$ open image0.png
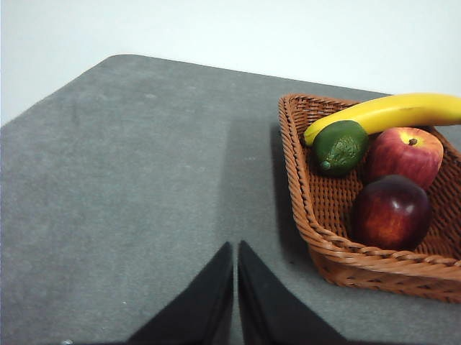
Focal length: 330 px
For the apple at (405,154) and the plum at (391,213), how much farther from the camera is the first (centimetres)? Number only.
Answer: 6.1
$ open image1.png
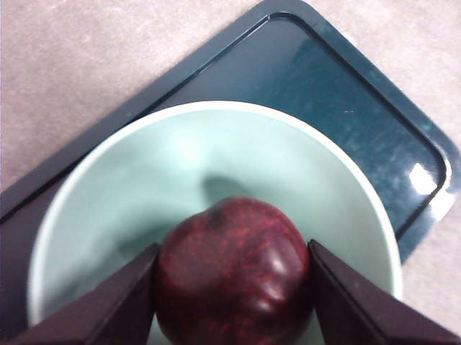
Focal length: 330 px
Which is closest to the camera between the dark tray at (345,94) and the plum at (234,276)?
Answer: plum
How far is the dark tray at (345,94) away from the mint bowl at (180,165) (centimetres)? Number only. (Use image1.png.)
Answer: 11.3
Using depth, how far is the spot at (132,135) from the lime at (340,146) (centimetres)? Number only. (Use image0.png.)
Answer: 25.2
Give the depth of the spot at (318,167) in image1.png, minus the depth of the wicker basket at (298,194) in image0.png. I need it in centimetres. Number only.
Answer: -11.7
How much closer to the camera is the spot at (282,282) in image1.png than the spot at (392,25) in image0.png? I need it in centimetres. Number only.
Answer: 55.7
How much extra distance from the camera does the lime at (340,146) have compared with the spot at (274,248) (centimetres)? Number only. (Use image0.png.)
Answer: 6.1
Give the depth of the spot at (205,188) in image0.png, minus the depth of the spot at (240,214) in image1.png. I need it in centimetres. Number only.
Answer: 23.6
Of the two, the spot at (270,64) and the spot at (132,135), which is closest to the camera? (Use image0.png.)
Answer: spot at (132,135)
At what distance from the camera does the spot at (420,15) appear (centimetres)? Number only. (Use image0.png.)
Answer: 64.2
